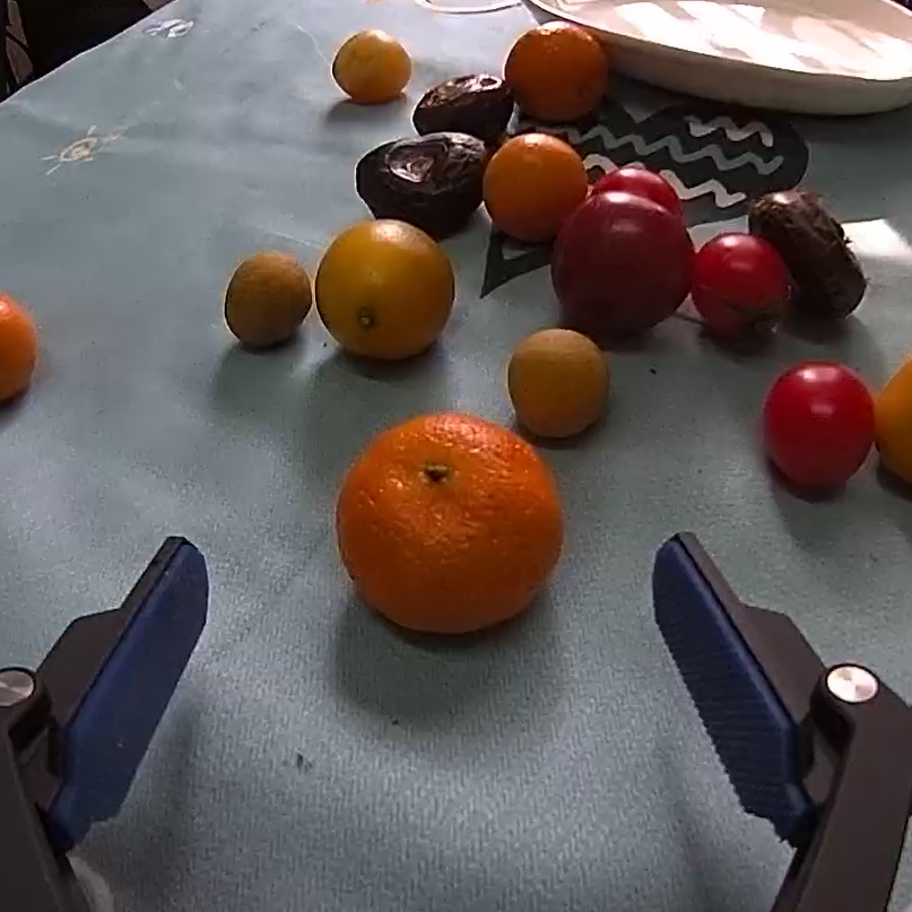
**To guard the dark brown wrinkled fruit located at (x=795, y=224) against a sideways collision with the yellow fruit located at (x=387, y=275), on which side of the dark brown wrinkled fruit located at (x=795, y=224) should a bumper go, left or right?**
Left.

**If the yellow fruit located at (x=387, y=275) started tipping sideways toward the dark brown wrinkled fruit located at (x=795, y=224), which side of the yellow fruit located at (x=387, y=275), right or left as the camera sees it, would need a brace?**
Right.

